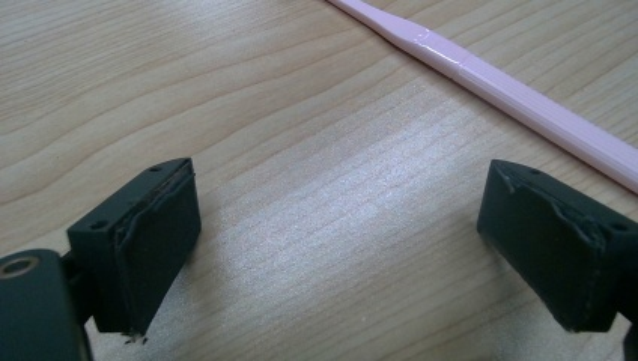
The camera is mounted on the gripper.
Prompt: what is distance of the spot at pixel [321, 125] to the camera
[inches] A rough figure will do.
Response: 5 inches

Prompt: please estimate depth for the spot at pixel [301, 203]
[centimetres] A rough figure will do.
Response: 10 centimetres

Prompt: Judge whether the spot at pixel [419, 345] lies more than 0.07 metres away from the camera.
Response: Yes

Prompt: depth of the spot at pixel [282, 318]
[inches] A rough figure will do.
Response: 4 inches

